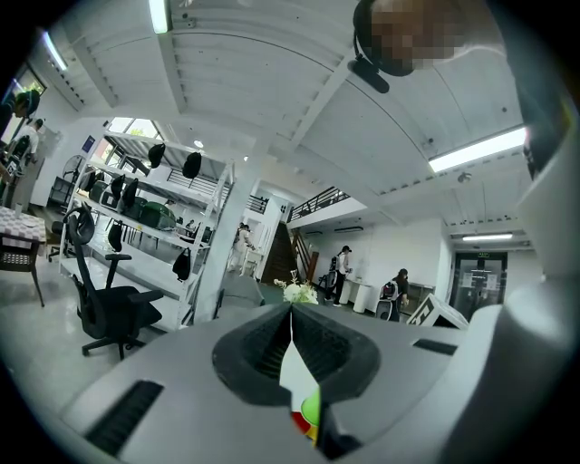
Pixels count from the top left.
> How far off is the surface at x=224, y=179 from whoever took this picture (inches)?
Around 44.2 inches
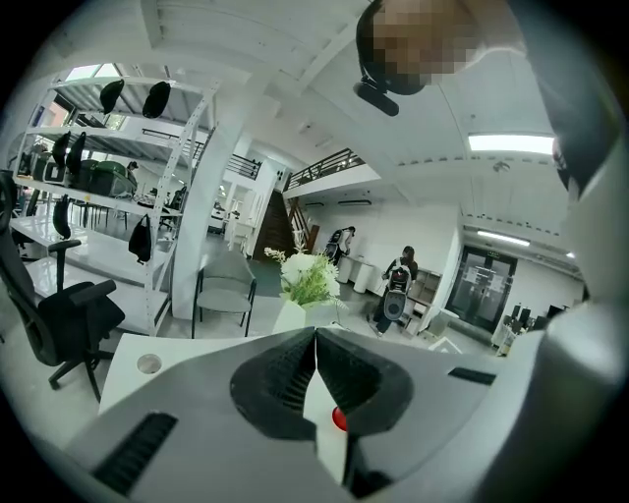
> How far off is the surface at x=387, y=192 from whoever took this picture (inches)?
Around 121.9 inches
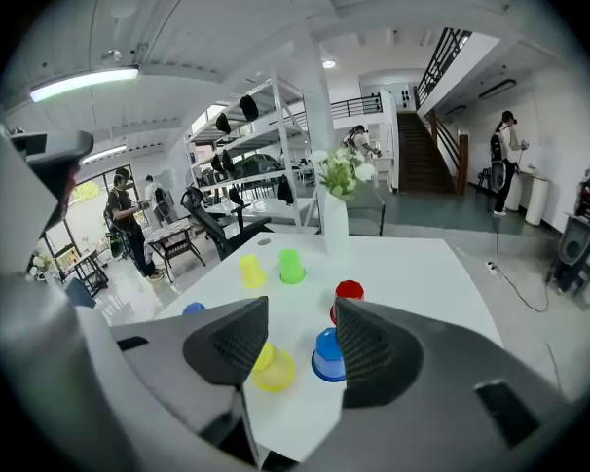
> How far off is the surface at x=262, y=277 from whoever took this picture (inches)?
Around 15.7 inches
